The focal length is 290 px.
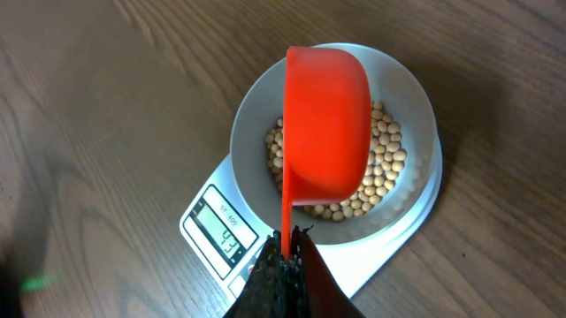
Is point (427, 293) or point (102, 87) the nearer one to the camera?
point (427, 293)

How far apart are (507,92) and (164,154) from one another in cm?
31.6

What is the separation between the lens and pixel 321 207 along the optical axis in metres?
0.194

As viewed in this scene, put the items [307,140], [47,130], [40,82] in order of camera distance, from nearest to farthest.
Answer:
[307,140] < [47,130] < [40,82]

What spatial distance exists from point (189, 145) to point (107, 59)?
0.195 metres

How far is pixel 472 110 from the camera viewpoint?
0.698ft

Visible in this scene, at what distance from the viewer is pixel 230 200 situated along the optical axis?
0.251 metres

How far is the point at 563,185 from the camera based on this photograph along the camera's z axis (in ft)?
0.612

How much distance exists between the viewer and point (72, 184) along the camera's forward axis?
366 millimetres

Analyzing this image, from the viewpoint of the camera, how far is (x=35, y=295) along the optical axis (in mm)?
358

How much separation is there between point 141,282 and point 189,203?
100 millimetres

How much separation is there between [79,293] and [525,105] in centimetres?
47.0

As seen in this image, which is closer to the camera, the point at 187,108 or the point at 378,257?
the point at 378,257

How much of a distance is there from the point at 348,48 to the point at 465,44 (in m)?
0.120

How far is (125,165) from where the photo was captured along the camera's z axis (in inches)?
13.24

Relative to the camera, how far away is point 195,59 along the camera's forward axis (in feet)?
1.060

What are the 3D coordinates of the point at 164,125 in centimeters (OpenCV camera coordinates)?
(-13.0, -3.6, 32.4)

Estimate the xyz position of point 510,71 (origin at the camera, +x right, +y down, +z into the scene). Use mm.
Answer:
(169, -63, 208)

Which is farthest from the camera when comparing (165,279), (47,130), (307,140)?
(47,130)

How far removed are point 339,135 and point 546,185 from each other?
18.7cm

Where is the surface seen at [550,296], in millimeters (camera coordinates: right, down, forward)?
(170, 88, 180)

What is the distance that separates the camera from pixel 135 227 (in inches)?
12.40

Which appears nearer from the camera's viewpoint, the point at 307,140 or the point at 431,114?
the point at 307,140
